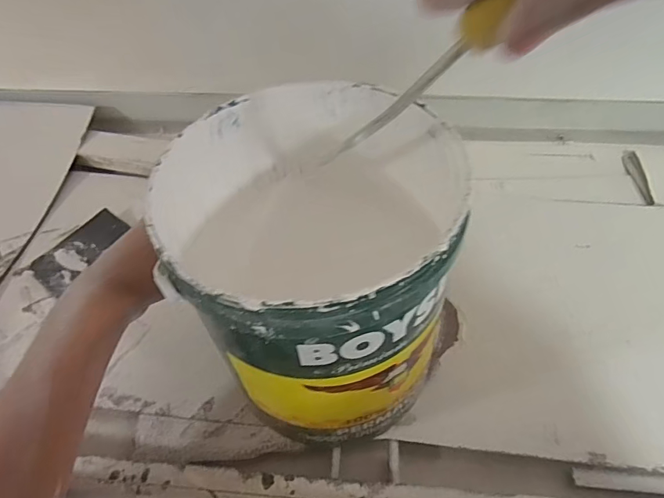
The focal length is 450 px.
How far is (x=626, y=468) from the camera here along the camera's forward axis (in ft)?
1.107

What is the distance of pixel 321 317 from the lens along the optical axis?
0.642 feet

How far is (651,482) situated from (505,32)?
0.338 meters

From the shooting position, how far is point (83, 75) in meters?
0.746

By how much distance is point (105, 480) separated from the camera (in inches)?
12.12

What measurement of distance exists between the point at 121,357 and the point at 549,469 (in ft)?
1.180

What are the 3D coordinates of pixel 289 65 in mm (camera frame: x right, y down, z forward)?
(-63, -274, 676)

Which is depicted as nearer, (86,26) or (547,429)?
(547,429)

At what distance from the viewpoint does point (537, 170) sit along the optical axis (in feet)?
1.831

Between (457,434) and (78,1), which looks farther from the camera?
(78,1)

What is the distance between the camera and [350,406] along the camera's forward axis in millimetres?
288

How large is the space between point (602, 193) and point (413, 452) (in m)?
0.377

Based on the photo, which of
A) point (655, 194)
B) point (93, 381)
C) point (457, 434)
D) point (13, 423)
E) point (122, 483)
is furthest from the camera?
point (655, 194)

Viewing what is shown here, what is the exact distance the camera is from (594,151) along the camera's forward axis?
0.587m

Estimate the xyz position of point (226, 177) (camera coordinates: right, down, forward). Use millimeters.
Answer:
(-74, -50, 316)

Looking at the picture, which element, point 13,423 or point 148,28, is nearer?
point 13,423

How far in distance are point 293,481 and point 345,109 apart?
0.836 feet

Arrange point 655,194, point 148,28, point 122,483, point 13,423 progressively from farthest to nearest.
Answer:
1. point 148,28
2. point 655,194
3. point 122,483
4. point 13,423

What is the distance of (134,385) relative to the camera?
0.381 metres

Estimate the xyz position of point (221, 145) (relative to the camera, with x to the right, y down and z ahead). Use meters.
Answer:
(-0.073, -0.069, 0.299)

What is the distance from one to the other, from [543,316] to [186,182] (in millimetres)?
323

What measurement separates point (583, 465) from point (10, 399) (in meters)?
0.384

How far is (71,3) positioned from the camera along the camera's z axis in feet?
2.349
